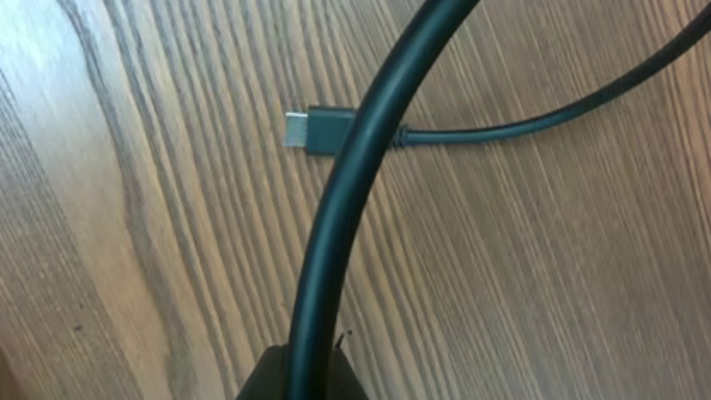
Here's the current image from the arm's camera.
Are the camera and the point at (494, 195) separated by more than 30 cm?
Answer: Nope
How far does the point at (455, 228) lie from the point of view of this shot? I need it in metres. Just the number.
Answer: 0.252
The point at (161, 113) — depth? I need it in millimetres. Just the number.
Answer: 244
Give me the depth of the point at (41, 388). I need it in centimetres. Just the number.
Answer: 27.5
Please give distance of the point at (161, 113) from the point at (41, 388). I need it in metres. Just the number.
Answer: 0.159
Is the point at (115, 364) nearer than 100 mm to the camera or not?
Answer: Nope
